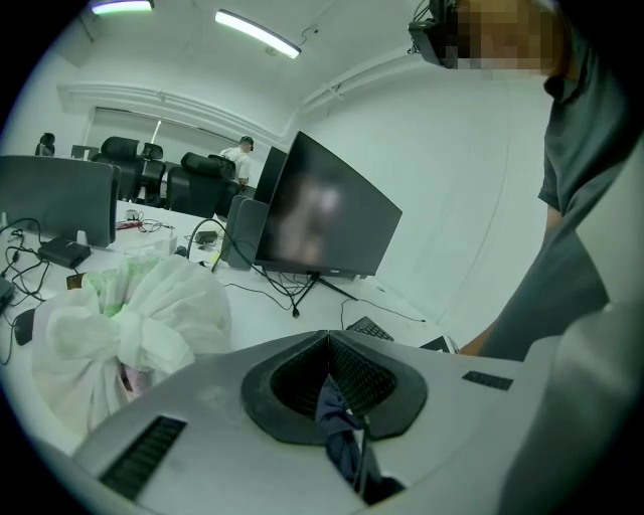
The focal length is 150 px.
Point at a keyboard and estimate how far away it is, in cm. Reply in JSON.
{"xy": [365, 326], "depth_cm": 48.3}
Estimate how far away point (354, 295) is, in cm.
72.7
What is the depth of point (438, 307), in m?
0.816
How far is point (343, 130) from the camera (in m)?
1.796
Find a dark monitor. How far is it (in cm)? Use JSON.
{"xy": [329, 224], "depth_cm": 48.5}
